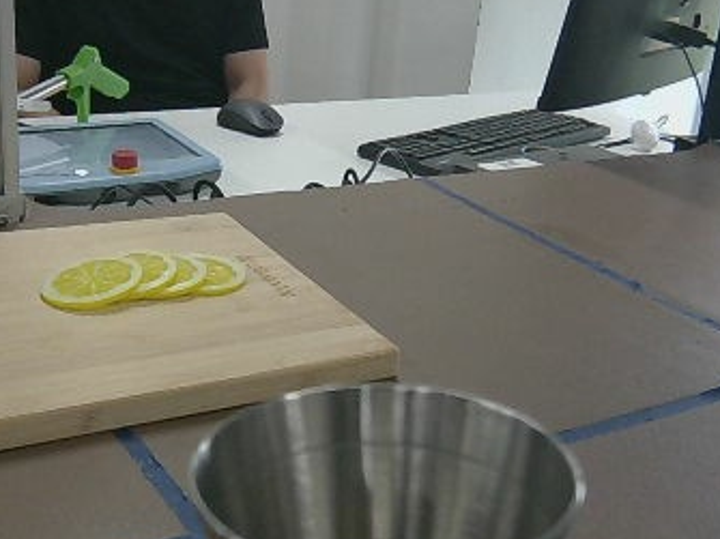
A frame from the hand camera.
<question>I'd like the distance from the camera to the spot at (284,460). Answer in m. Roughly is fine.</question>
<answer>0.15 metres</answer>
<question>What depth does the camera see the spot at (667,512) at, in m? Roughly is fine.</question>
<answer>0.46 metres</answer>
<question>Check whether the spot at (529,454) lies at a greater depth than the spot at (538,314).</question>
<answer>No</answer>
